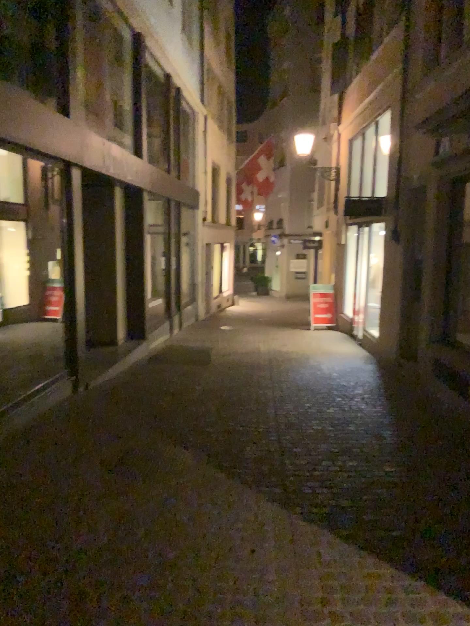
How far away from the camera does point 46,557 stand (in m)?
2.75

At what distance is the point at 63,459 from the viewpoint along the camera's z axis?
160 inches

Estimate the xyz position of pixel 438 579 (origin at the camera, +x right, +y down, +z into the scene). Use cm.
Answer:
(103, 138, 264)

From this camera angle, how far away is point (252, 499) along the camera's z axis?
3541 mm

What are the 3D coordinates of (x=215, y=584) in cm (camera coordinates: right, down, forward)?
(-9, 137, 257)

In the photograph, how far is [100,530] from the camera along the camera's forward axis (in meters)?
3.04

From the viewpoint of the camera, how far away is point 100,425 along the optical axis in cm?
487

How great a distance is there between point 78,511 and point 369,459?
2269 mm

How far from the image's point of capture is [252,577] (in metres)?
2.64

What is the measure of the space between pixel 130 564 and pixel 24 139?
3654 mm

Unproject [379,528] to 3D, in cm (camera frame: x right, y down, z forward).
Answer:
(87, 133, 315)

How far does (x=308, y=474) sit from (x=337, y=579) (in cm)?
132

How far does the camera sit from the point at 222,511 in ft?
11.0

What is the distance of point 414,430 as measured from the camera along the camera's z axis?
486cm

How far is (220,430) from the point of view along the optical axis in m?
4.96
